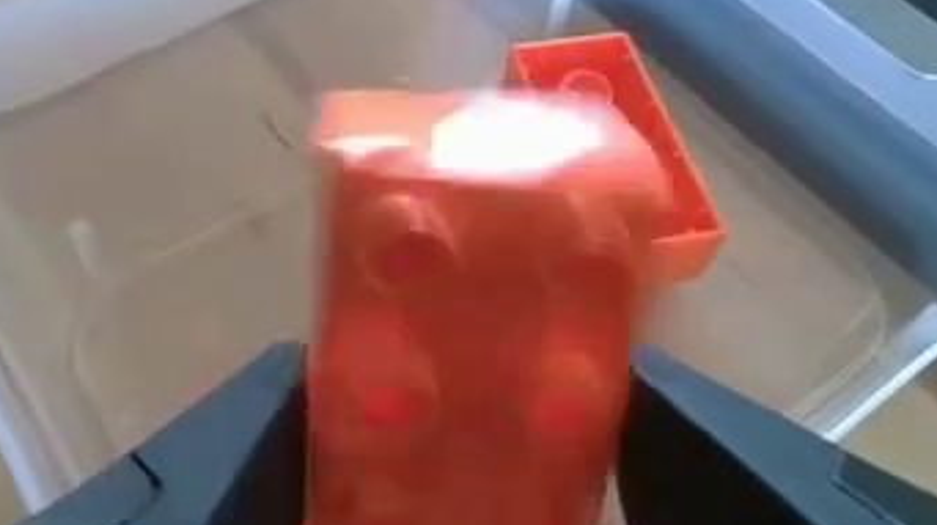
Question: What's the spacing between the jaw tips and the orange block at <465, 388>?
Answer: 2.2 centimeters.

